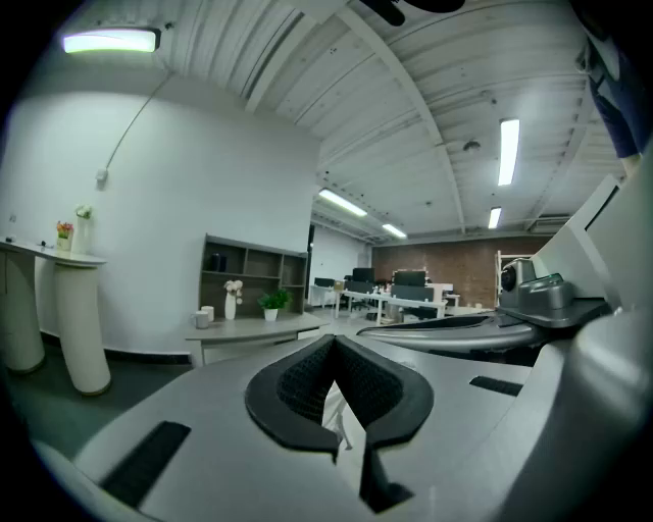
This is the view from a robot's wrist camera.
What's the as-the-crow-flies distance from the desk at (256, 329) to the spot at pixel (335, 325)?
256.2 centimetres.
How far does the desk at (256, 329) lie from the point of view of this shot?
89.7 centimetres.
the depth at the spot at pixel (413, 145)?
162.7 centimetres.
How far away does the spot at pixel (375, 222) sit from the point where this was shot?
452.1 centimetres.
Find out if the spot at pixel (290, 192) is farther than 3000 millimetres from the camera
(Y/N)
N.
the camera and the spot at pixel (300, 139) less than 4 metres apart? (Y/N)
Y.
